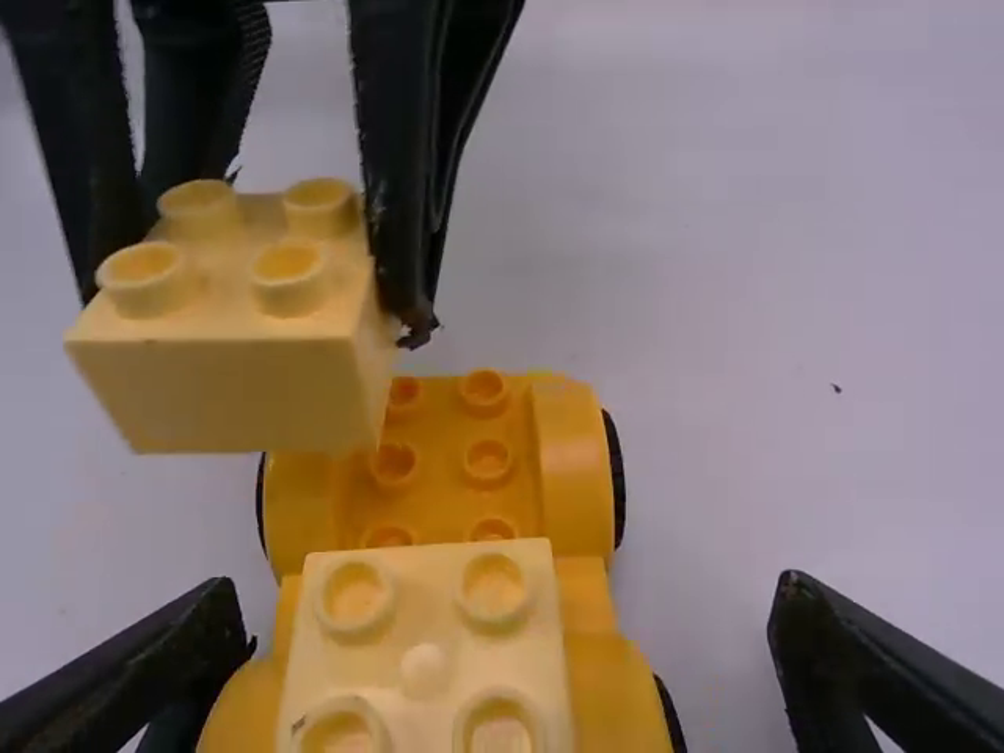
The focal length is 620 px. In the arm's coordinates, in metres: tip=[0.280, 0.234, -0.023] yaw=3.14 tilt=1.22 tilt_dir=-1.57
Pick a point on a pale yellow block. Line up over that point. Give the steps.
Pale yellow block: pixel (236, 333)
Where the gripper would land: (508, 609)
Offset right in the picture ≈ -0.028 m
Offset up in the picture ≈ 0.008 m
Picture right, in the arm's axes = (cos(yaw), sin(yaw)) = (cos(3.14), sin(3.14)) = (-1.000, 0.002)
Picture up, in the arm's axes = (-sin(yaw), cos(yaw)) = (-0.002, -1.000)
Move = offset right × picture right + offset up × picture up = -0.028 × (-1.000, 0.002) + 0.008 × (-0.002, -1.000) = (0.028, -0.008) m
Target = tip + move = (0.280, 0.234) + (0.028, -0.008) = (0.308, 0.226) m
Distance to move = √(0.028² + (-0.008)²) = 0.029 m
Lined up before moving (within 0.02 m)? 0.029 ≥ 0.02, so no
